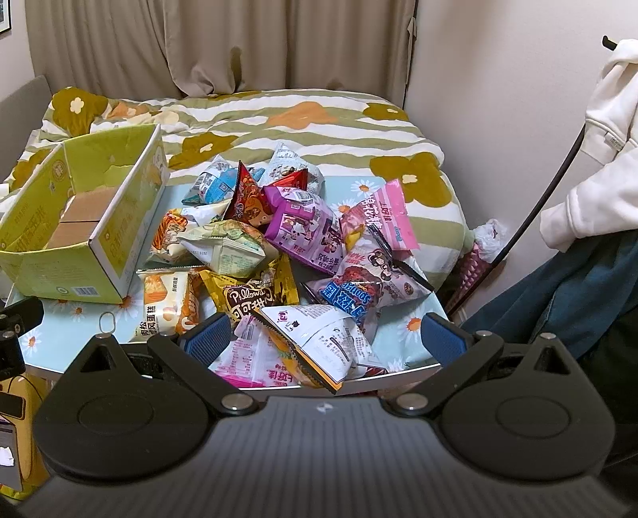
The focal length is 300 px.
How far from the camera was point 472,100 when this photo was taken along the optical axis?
920 mm

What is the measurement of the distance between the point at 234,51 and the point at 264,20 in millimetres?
216

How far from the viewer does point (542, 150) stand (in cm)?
64.3

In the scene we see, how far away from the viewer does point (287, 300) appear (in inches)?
14.19

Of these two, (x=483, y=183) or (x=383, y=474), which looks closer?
(x=383, y=474)

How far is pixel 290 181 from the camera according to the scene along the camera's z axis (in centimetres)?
41.6

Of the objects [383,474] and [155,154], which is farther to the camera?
[155,154]

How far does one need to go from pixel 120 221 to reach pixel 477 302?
1128mm

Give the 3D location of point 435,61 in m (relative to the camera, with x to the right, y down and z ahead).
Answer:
(0.514, -0.847, 1.097)

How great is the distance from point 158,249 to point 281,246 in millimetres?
184

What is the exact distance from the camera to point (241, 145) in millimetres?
929

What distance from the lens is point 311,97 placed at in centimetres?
117.3

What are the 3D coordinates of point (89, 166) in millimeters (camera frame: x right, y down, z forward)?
(-481, -167, 458)

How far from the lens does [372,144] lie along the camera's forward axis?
100.2cm

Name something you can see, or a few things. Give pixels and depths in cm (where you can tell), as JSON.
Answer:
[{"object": "black cable", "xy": [547, 191]}, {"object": "small flower-print table", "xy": [71, 330]}, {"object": "rubber band", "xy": [107, 320]}, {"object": "cream cake packet", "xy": [163, 307], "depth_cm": 29.6}, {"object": "purple packet", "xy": [307, 227], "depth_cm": 34.9}, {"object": "flowered duvet", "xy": [299, 119], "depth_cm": 108.1}]

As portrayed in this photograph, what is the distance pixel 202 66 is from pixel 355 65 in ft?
2.598

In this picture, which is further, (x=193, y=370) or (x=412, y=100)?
(x=412, y=100)

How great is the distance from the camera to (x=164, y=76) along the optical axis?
1.231 meters
